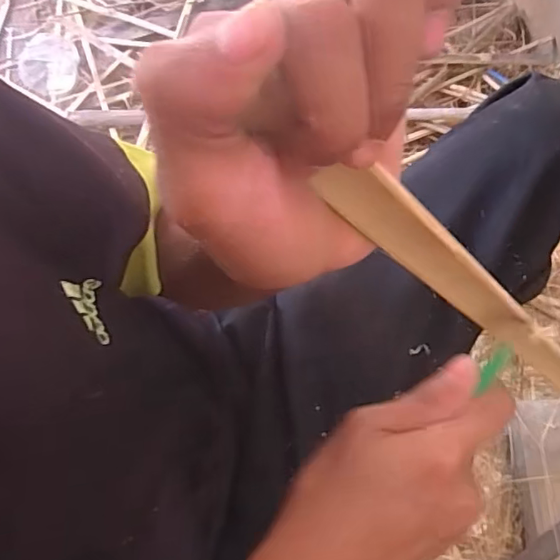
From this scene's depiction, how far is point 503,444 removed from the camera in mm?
779

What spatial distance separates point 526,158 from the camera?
0.378 metres

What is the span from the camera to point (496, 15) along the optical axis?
3.255 feet

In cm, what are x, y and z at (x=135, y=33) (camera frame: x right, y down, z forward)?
(-27.5, -48.7, 110.4)

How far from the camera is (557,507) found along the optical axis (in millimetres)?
692

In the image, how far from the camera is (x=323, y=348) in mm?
460

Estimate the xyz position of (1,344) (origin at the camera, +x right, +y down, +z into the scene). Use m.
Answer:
(-0.117, 0.027, 0.259)

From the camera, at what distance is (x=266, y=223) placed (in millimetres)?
147

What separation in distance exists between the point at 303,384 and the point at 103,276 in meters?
0.199

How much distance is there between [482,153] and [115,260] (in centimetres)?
26.7

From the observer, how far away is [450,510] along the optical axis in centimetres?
23.5

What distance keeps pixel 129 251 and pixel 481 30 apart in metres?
0.956

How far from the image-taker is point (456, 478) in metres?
0.235

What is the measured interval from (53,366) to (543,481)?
2.190 ft

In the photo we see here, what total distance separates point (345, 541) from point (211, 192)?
0.175m

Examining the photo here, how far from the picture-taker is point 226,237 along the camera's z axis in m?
0.145

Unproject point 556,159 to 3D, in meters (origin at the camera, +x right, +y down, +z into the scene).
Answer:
(0.203, -0.088, 0.371)
